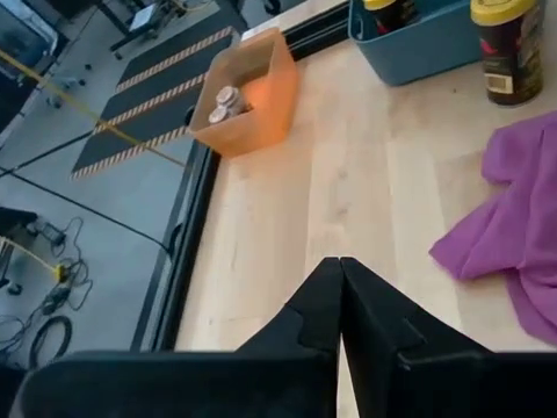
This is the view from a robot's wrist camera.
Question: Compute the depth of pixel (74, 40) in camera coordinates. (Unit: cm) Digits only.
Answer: 536.4

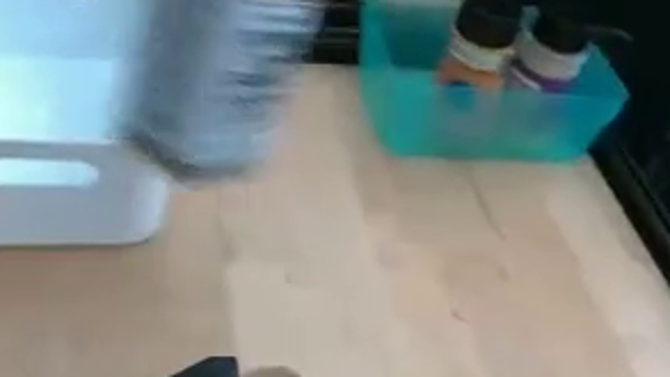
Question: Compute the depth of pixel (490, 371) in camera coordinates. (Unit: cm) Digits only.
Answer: 41.4

